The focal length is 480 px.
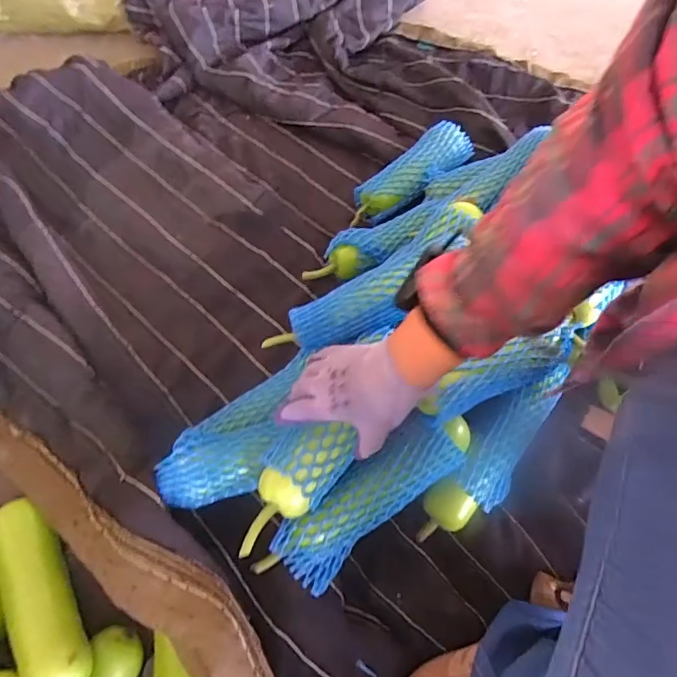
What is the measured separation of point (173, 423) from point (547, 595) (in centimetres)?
48.9

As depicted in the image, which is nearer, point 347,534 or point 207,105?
point 347,534

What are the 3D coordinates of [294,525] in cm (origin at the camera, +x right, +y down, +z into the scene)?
(-4.7, 20.1, 51.5)

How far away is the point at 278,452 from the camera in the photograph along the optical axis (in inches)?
20.34

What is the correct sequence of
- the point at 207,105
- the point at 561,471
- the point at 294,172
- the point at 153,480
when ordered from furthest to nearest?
the point at 207,105, the point at 294,172, the point at 561,471, the point at 153,480

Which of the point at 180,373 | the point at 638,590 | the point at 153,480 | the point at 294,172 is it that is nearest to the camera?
the point at 638,590

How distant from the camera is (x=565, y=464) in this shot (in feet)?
2.080

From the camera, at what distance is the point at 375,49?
3.411ft

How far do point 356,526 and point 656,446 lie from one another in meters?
0.325

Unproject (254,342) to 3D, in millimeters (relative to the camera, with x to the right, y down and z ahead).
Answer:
(-127, 6, 729)

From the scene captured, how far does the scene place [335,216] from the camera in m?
0.851

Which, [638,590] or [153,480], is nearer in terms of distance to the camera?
[638,590]

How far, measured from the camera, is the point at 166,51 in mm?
1005

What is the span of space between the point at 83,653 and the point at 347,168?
81.7cm

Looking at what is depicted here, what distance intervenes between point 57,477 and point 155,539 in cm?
20.4

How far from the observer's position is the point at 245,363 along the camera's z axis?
2.367ft

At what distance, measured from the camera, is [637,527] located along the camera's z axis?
24.3cm

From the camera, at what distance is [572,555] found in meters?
0.563

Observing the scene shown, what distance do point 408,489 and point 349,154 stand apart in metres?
0.647

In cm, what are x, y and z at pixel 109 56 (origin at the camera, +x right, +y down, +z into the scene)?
(-55.6, -68.5, 116.7)

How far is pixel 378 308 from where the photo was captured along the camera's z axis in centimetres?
56.7

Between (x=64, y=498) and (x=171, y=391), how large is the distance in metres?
0.186

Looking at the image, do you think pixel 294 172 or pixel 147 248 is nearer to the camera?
pixel 147 248
